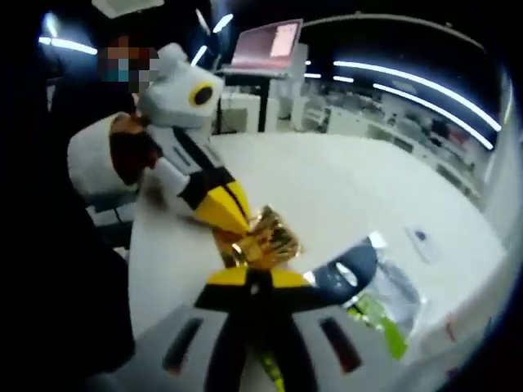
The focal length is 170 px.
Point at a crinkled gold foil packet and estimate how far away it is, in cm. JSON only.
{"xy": [271, 244], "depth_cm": 13.9}
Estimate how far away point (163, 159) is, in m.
0.124
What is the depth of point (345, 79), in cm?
357.5
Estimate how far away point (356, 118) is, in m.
2.171
